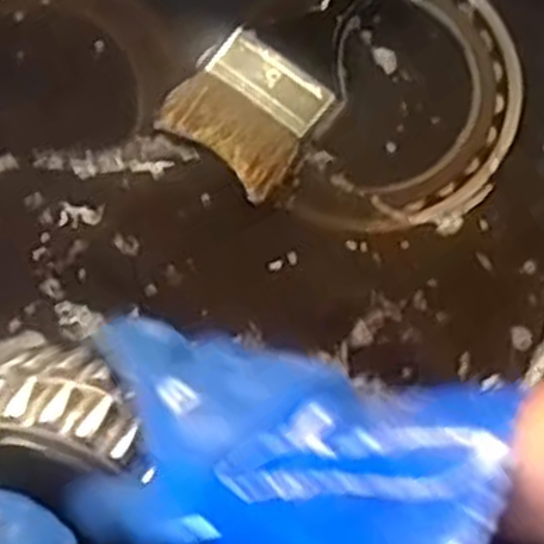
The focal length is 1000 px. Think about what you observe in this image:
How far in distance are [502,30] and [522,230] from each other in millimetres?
115

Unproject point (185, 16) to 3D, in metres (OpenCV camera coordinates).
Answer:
(-0.048, -0.143, 0.558)

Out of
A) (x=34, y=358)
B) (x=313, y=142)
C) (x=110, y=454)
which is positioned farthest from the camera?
(x=313, y=142)

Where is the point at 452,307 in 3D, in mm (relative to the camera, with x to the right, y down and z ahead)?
(91, 18, 509)

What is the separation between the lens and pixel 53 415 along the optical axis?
44.7 cm

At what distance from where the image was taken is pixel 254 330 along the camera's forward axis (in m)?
0.508

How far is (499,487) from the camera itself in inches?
12.83

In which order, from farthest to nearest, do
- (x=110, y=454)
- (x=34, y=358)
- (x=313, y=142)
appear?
1. (x=313, y=142)
2. (x=34, y=358)
3. (x=110, y=454)

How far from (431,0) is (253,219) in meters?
0.162

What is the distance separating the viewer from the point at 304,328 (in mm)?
508

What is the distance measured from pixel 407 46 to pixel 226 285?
0.550ft

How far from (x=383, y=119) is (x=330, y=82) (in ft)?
0.115

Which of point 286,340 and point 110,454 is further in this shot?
point 286,340

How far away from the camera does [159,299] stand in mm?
515

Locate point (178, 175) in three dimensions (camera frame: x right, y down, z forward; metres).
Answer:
(-0.049, -0.051, 0.530)

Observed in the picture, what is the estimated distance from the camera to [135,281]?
518mm

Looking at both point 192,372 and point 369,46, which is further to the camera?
point 369,46

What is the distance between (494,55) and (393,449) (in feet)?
0.934

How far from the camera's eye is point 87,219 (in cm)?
52.5

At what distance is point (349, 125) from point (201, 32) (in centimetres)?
9.9

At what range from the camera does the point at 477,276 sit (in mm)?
513

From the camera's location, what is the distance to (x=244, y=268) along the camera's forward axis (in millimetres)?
519
